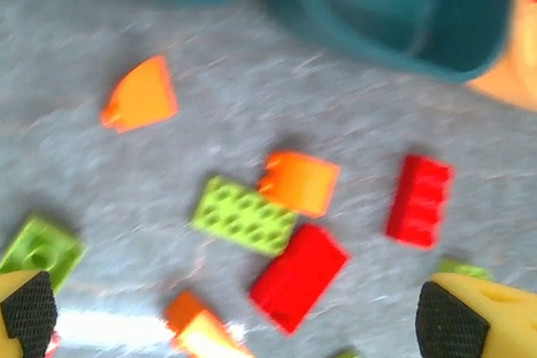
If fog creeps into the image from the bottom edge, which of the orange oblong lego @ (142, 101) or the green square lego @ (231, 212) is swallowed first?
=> the green square lego
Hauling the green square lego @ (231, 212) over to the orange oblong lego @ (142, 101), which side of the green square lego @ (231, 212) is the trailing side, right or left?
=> right
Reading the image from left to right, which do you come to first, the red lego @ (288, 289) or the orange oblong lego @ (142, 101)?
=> the orange oblong lego
